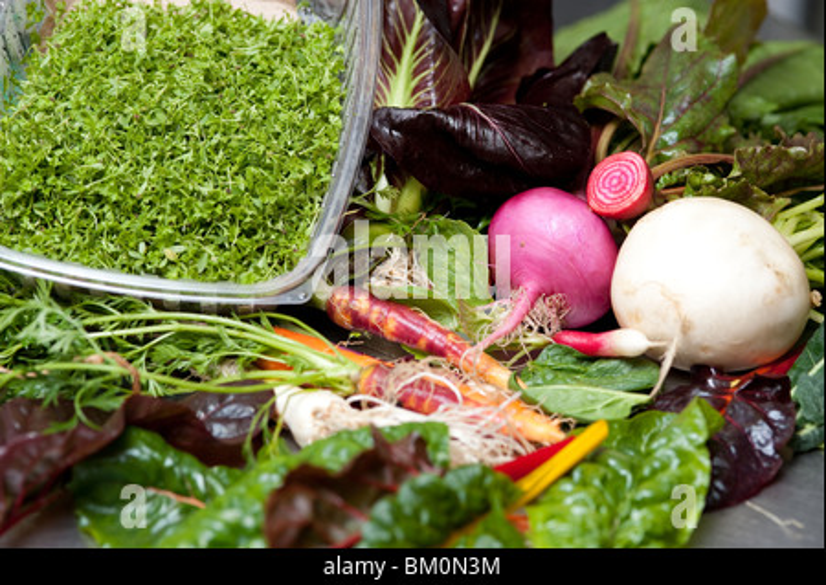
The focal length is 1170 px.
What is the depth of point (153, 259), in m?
0.456
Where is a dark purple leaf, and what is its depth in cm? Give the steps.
Pixel: (485, 147)
Opposite edges: (373, 138), (590, 151)
Span in the image = √((590 − 373)² + (151 − 138)²) = 217 px
Actual span ≈ 9.2 cm
Depth = focal length × actual span / span in the image = 1170 × 9.2 / 217 = 49.6 cm
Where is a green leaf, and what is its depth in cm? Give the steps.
Pixel: (204, 486)
Opposite edges: (79, 512), (446, 446)
Span in the image = √((446 − 79)² + (512 − 446)²) = 373 px
Actual span ≈ 12.3 cm
Depth = focal length × actual span / span in the image = 1170 × 12.3 / 373 = 38.6 cm
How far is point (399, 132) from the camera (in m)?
0.487
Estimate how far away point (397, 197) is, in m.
0.515
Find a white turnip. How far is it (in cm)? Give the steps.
Pixel: (711, 285)
Opposite edges: (619, 252), (806, 320)
Span in the image = √((806 − 619)² + (320 − 252)²) = 199 px
Actual span ≈ 7.6 cm
Depth = focal length × actual span / span in the image = 1170 × 7.6 / 199 = 44.7 cm
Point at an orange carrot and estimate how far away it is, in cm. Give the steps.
Pixel: (461, 397)
Opposite edges: (360, 376), (564, 431)
Span in the image = √((564 − 360)² + (431 − 376)²) = 211 px
Actual span ≈ 7.9 cm
Depth = focal length × actual span / span in the image = 1170 × 7.9 / 211 = 43.8 cm
